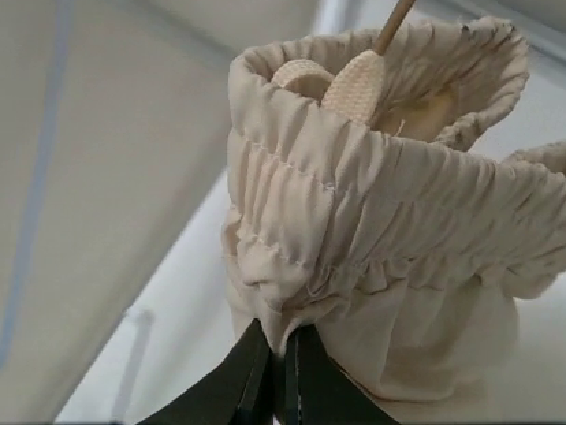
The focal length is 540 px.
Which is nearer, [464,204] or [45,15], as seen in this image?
[464,204]

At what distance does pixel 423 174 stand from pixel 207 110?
57.5cm

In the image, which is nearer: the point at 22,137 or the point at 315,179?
the point at 315,179

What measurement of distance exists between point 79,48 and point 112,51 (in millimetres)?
32

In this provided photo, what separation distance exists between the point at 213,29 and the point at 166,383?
0.436 meters

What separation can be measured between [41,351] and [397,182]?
31.44 inches

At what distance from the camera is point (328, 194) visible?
111 mm

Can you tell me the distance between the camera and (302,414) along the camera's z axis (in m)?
0.078

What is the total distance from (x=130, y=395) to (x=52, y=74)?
16.15 inches

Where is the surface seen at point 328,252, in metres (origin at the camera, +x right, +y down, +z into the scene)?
(0.010, 0.009, 0.117)

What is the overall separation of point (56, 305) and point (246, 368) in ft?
2.346

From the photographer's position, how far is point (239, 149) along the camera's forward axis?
0.123 m

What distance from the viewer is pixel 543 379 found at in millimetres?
411

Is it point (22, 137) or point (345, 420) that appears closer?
point (345, 420)

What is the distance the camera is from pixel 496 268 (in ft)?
0.462

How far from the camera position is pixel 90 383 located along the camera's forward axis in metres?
0.802

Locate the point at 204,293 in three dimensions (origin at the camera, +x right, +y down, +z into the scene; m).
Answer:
(-0.101, 0.105, 0.696)

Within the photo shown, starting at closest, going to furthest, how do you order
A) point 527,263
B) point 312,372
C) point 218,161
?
point 312,372 → point 527,263 → point 218,161

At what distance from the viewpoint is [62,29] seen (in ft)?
1.744

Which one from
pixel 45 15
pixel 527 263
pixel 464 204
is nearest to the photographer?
pixel 464 204

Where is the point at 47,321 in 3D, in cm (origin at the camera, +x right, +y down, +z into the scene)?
(-32.8, 15.3, 75.2)

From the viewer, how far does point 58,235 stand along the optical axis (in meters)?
0.673

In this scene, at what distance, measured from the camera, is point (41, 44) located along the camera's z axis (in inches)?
20.94
